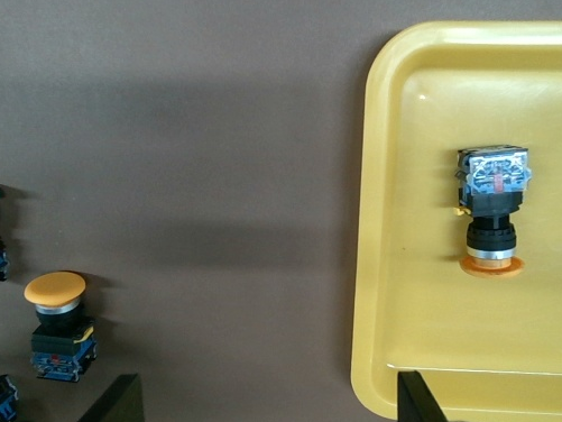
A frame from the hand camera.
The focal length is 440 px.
Looking through the camera, the yellow tray at x=386, y=175 is about twenty-six centimetres away.
In this photo, of the surface at x=510, y=345 and the surface at x=83, y=407, the more distant one is the surface at x=83, y=407.
The straight-line distance between the yellow tray at x=386, y=175 and the surface at x=53, y=262 is twenty-five centimetres.
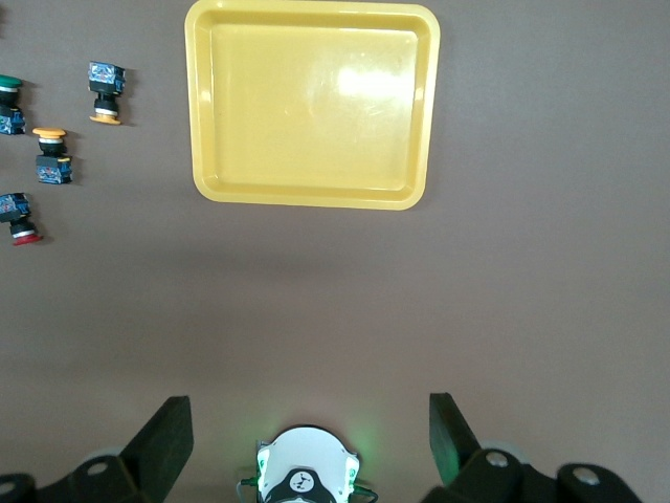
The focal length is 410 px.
Looking through the camera, the yellow tray at x=314, y=105 is about fifty-seven centimetres away.
In this photo, of the surface at x=602, y=89 and the surface at x=209, y=284, the more distant one is the surface at x=209, y=284.
The straight-line distance between the surface at x=459, y=107 and the yellow tray at x=314, y=105 is twenty centimetres.
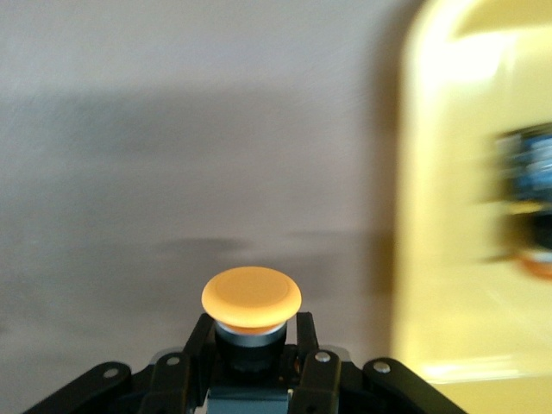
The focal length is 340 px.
Looking through the camera, the yellow button at x=252, y=302 is about thirteen centimetres away.
In this photo, of the surface at x=122, y=15 and the surface at x=57, y=210, the more distant one is the surface at x=57, y=210.
The straight-line distance between the yellow button at x=252, y=302 and the surface at x=57, y=210 is thirteen centimetres.
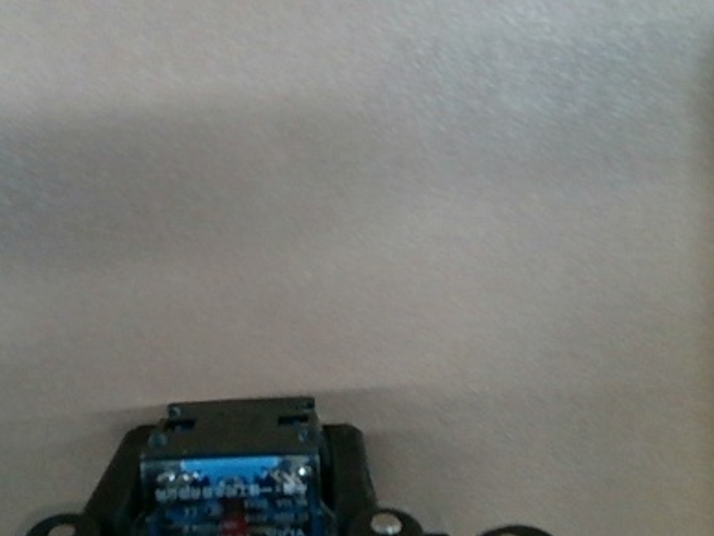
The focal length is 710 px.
Looking through the camera, the surface at x=635, y=137 is about fifteen centimetres away.
In this photo, of the surface at x=15, y=512 and the surface at x=295, y=466, the more distant one is the surface at x=15, y=512.
The straight-line distance between the surface at x=295, y=466 and the surface at x=245, y=321 is three centimetres.
